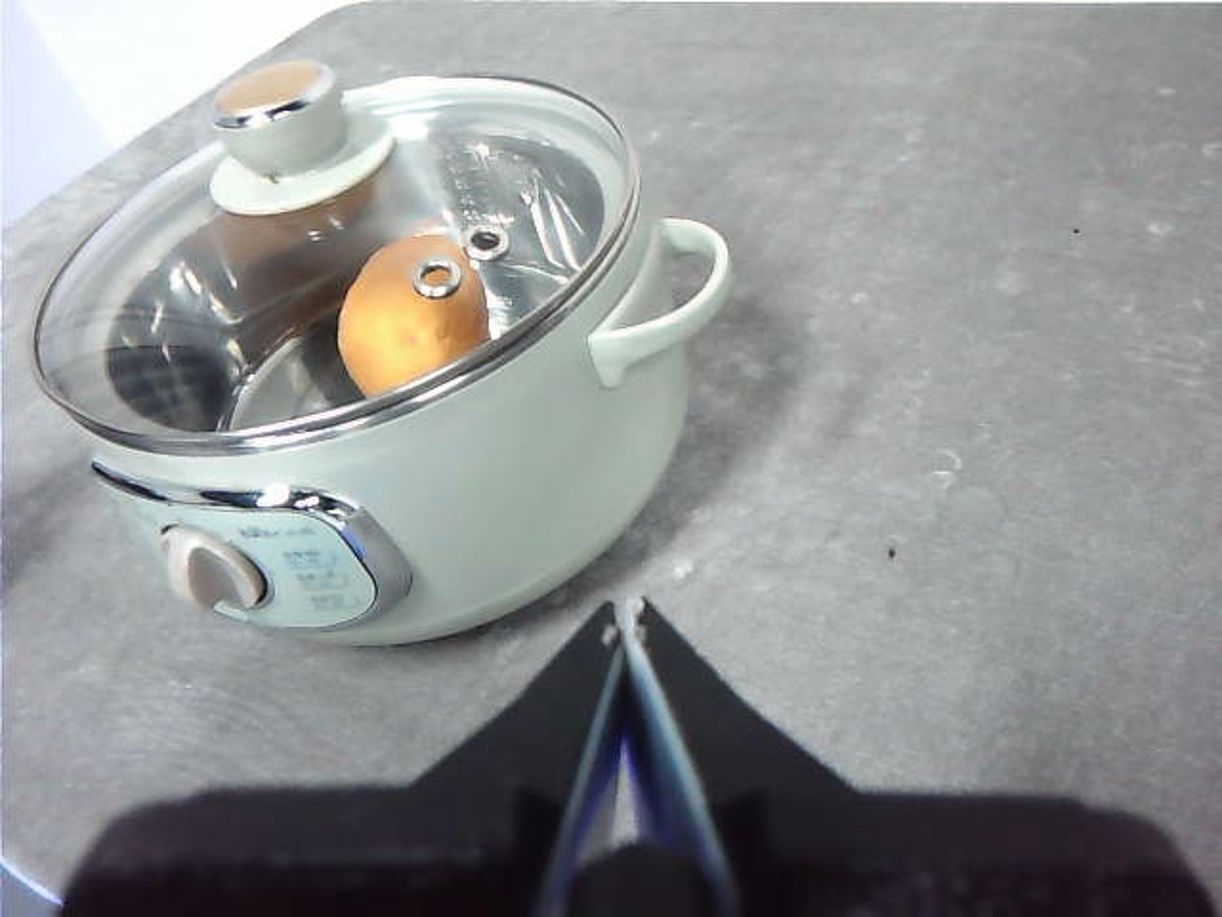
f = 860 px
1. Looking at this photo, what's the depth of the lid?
393 millimeters.
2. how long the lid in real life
236 millimeters.
